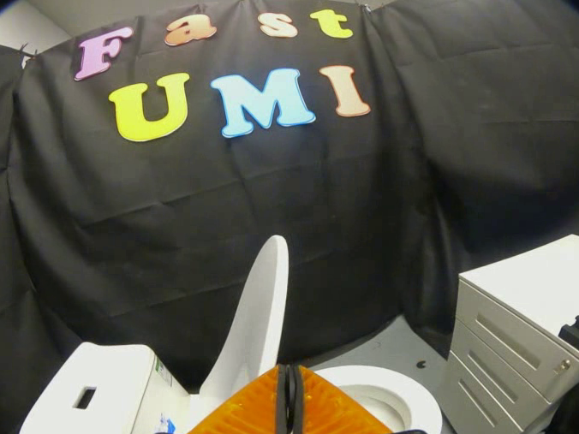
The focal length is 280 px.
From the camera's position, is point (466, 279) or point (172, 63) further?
point (172, 63)

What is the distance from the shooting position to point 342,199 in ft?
3.762

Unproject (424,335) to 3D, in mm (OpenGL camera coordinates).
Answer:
(650, -630, -1118)

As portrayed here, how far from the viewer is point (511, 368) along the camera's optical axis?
1.087 feet

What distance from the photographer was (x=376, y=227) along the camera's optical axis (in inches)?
47.70

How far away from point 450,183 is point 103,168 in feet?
4.568

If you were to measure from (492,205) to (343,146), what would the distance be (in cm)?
67.4

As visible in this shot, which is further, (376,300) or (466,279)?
(376,300)

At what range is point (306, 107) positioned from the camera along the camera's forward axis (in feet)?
3.558

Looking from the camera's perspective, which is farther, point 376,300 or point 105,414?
point 376,300

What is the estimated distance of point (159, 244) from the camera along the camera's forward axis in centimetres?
93.4

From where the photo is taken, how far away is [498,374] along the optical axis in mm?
373

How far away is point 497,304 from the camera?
412 mm

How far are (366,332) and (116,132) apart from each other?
1498 mm

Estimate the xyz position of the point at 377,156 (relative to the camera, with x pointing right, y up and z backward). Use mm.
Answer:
(390, 322, -1199)

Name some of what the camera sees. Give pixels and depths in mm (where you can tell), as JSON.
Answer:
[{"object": "lid", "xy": [255, 317]}, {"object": "white drawer cabinet", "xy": [539, 342]}, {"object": "open seat", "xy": [385, 401], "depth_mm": 415}, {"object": "tank", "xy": [93, 406], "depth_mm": 243}]

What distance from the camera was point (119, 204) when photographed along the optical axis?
0.892m

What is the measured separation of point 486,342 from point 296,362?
2.825ft
